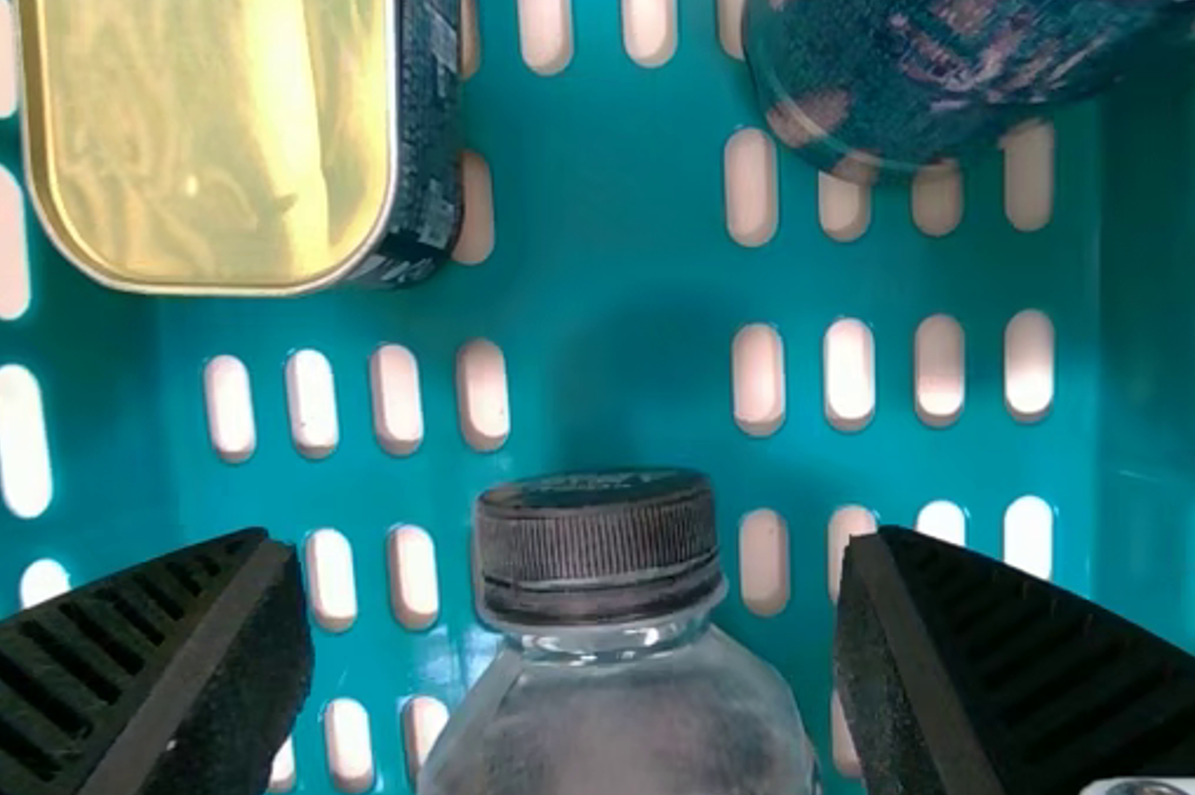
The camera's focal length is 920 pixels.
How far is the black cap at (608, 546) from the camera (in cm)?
14.4
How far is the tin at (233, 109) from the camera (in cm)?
13.7
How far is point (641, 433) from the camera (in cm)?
18.8
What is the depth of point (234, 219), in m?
0.135
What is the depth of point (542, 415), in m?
0.188
